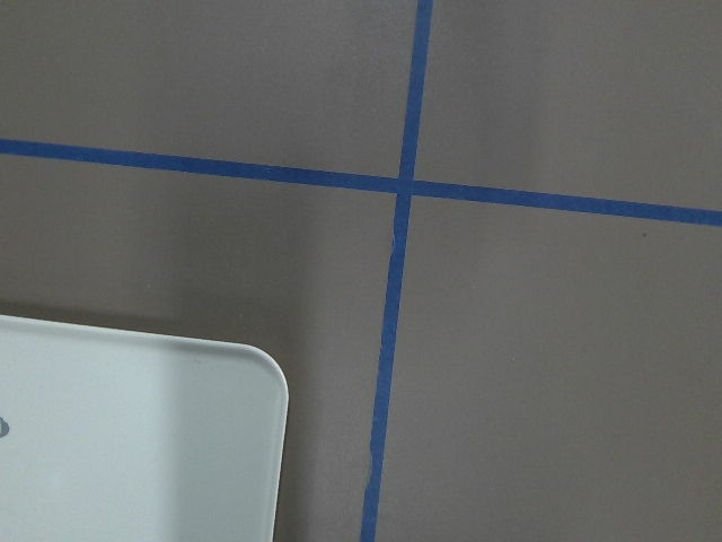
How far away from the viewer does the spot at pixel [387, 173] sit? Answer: Approx. 35.3 cm
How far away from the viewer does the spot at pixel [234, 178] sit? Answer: Approx. 35.4 cm
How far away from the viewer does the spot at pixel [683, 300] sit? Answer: Approx. 35.5 cm
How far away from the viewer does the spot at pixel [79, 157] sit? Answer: Approx. 35.3 cm
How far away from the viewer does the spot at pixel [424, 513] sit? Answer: Approx. 36.1 cm
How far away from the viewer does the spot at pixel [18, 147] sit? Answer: Approx. 35.3 cm
